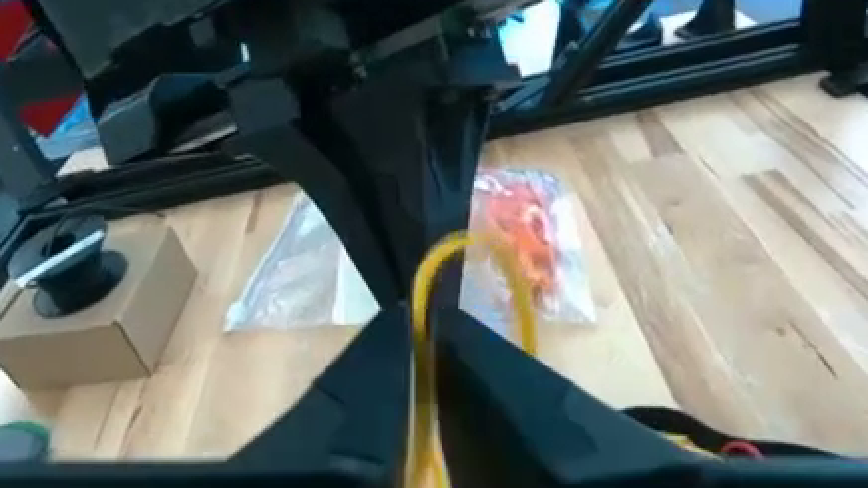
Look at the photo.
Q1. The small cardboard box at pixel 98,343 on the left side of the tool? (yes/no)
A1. Yes

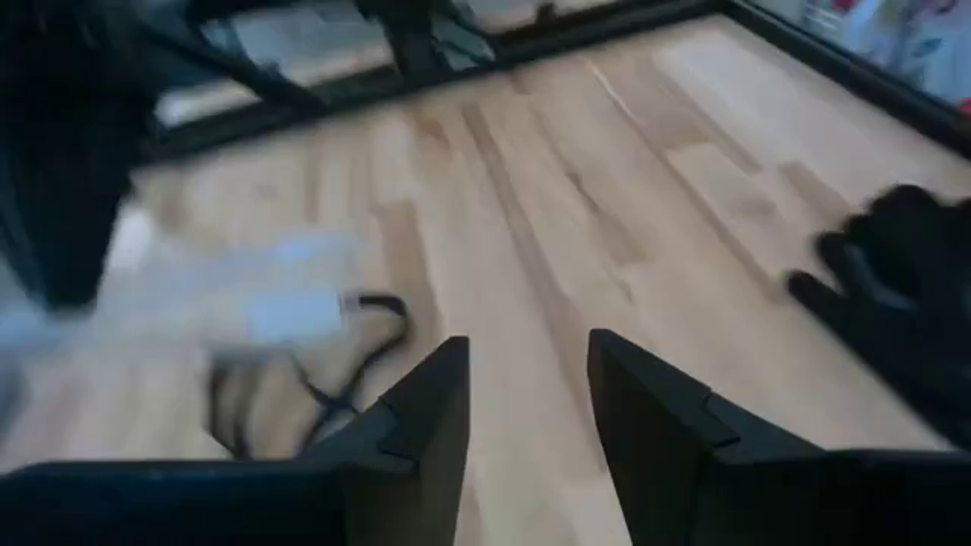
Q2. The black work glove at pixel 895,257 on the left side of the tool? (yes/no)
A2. No

